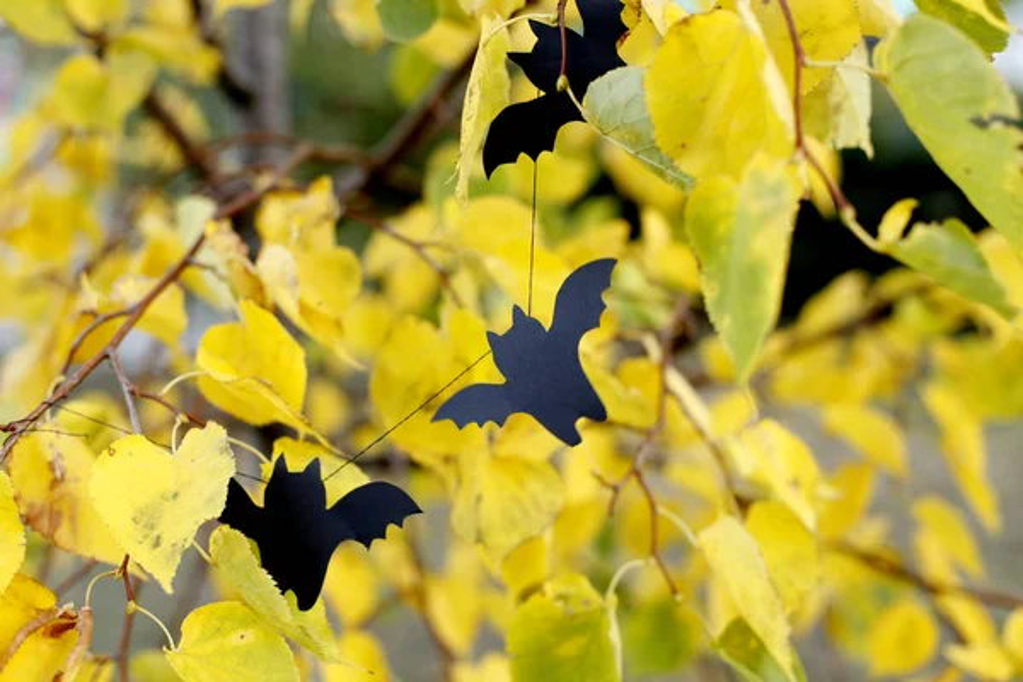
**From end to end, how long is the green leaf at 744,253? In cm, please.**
about 6.8 cm

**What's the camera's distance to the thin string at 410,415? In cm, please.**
about 54.6 cm

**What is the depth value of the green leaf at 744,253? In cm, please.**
about 41.4 cm

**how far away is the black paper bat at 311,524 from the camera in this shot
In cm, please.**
about 48.8 cm

